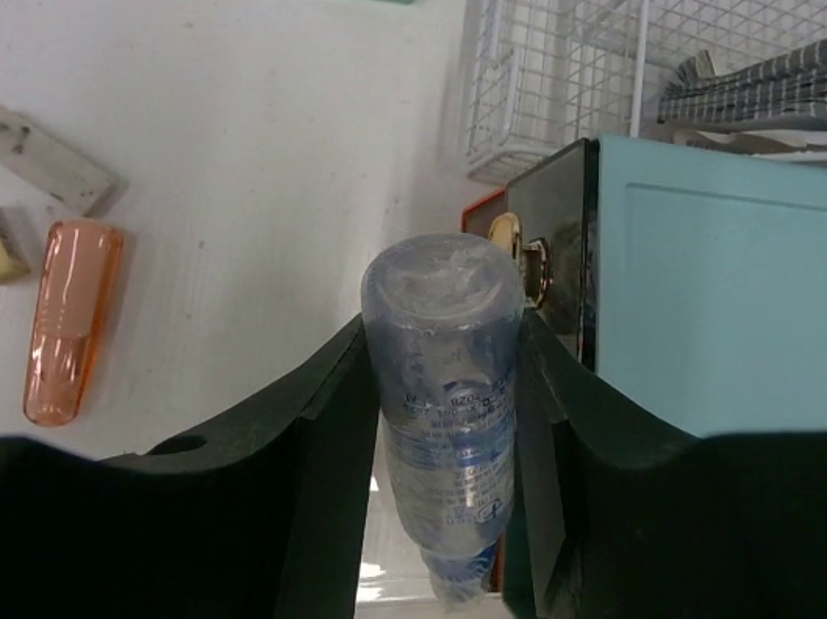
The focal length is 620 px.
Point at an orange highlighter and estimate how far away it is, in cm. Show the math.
Position in the image: (83, 247)
Endpoints: (43, 426), (90, 220)
Size in the image = √((90 - 43)² + (426 - 220)²) = 211 px
Physical size ≈ 8.6 cm
Distance from the camera = focal length × physical size / size in the image = 620 × 8.6 / 211 = 25.3 cm
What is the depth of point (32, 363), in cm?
24.9
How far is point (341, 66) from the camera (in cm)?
31.3
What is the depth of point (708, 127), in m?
0.30
